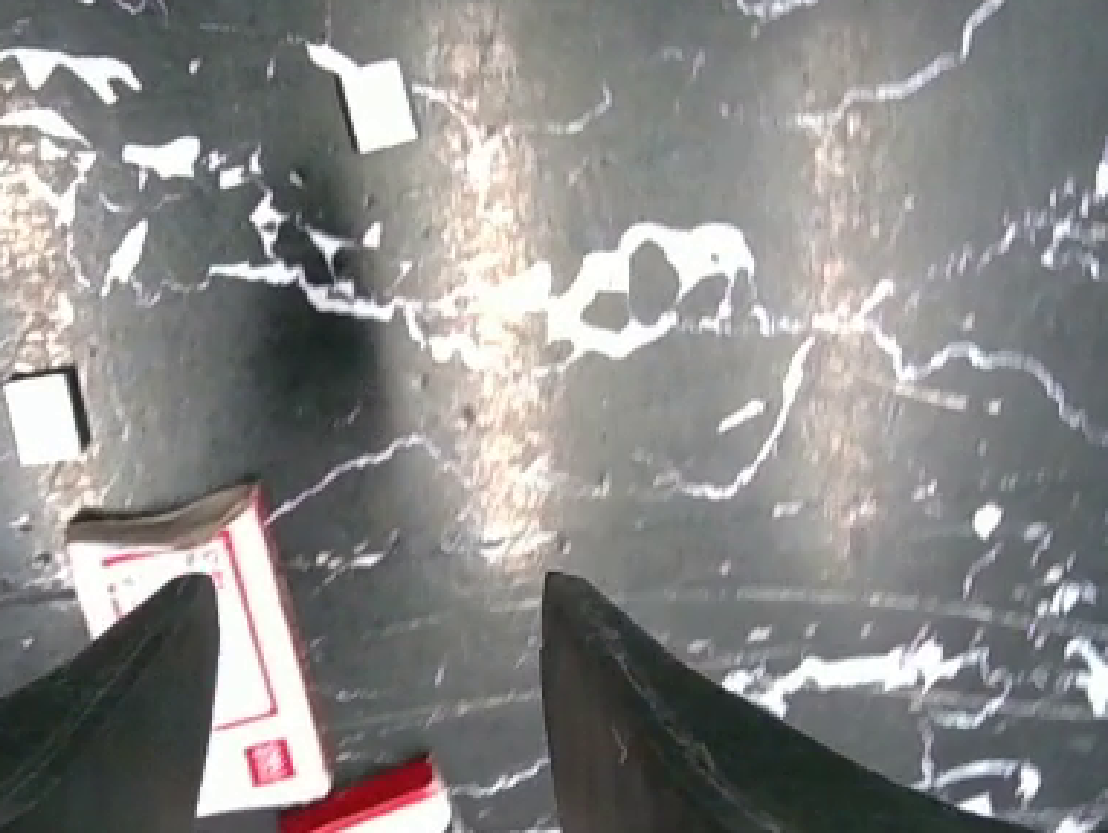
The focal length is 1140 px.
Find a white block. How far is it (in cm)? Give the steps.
Position in the image: (42, 401)
Edge pixels: (36, 374), (51, 463)
Apparent size = √((51 − 36)² + (463 − 374)²) = 90 px
Actual size ≈ 1.8 cm
Depth = focal length × actual size ÷ apparent size = 1140 × 1.8 ÷ 90 = 22.8 cm
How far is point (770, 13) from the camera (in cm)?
21.9
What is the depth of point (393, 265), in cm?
22.7
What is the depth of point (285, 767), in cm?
24.3
